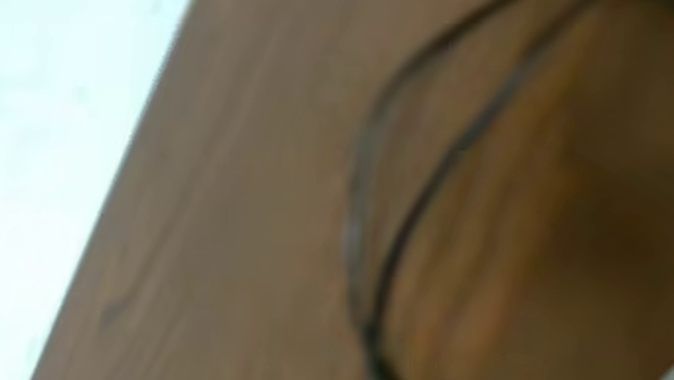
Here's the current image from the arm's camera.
The depth at point (x=230, y=359) is 0.35 m.
The estimated depth of point (x=56, y=327) from the camera is 0.51 m.
Of point (x=305, y=371) and point (x=46, y=155), the camera is closer to point (x=305, y=371).
